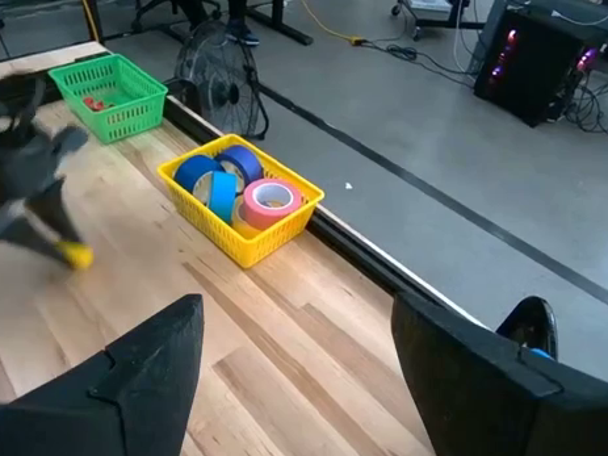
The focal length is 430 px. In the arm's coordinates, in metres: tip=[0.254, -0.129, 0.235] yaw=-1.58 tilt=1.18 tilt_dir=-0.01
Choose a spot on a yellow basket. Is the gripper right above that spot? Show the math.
Yellow basket: at (269, 234)
Where the gripper would land: below the picture
Error right in the picture ~ -0.005 m
Error up in the picture ~ 0.234 m
Picture right, in the arm's axes = (cos(yaw), sin(yaw)) = (cos(-1.58), sin(-1.58)) = (-0.009, -1.000)
Picture up, in the arm's axes = (-sin(yaw), cos(yaw)) = (1.000, -0.009)
Move = error right * picture right + error up * picture up = -0.005 * (-0.009, -1.000) + 0.234 * (1.000, -0.009) = (0.234, 0.003) m
Target = tip + move = (0.254, -0.129) + (0.234, 0.003) = (0.488, -0.126) m
Distance to move = sqrt(0.234**2 + 0.003**2) = 0.234 m
Lined up (within 0.02 m)? 0.234 >= 0.02, so no
